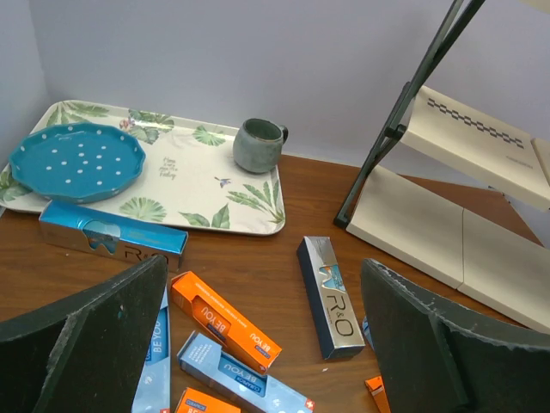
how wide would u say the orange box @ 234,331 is 4.3 centimetres
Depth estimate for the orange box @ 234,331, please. 41.3 centimetres
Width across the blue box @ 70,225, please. 5.8 centimetres
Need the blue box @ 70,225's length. 18.8 centimetres
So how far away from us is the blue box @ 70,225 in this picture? 43.7 centimetres
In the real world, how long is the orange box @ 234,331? 16.7 centimetres
